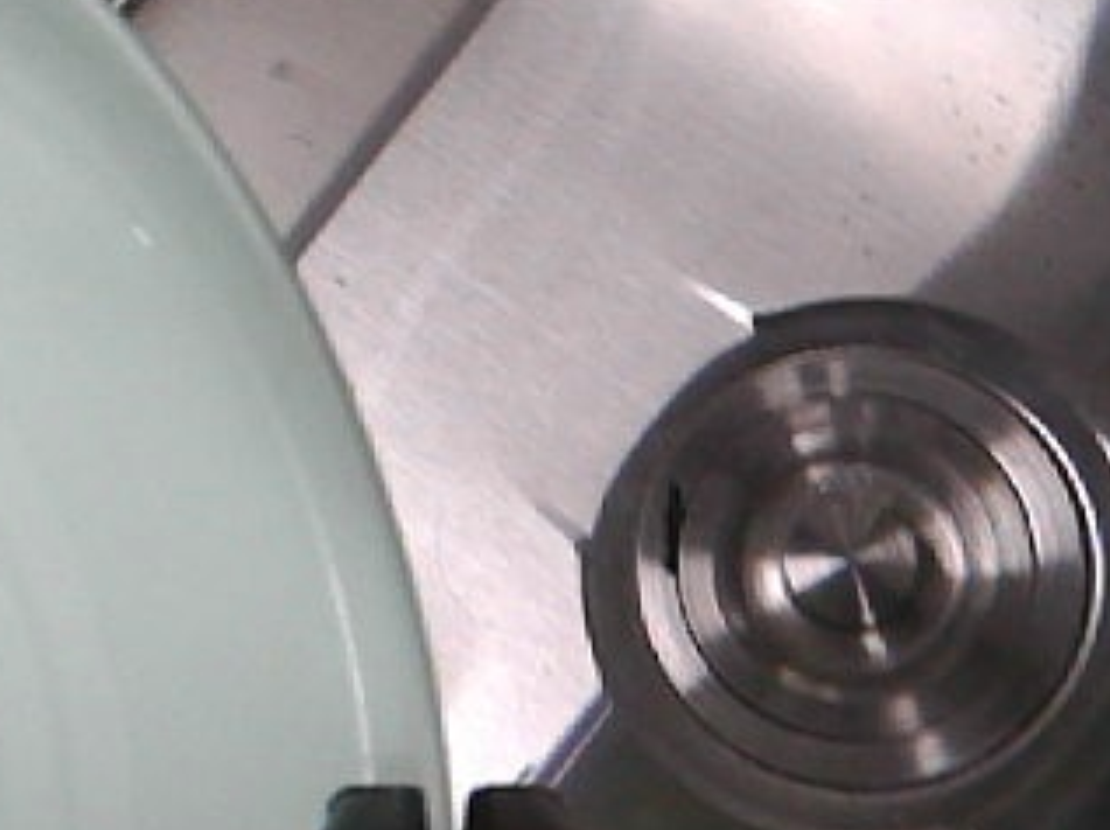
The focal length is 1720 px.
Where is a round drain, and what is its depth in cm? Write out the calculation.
Pixel: (859, 551)
Opposite edges: (694, 782), (1018, 350)
Size in pixels = sqrt((1018 - 694)^2 + (782 - 350)^2) = 540 px
True size: about 13.9 cm
Depth = focal length * true size / size in pixels = 1720 * 13.9 / 540 = 44.3 cm
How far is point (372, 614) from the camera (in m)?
0.13
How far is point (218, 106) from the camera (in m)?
0.53
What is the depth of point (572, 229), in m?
0.49
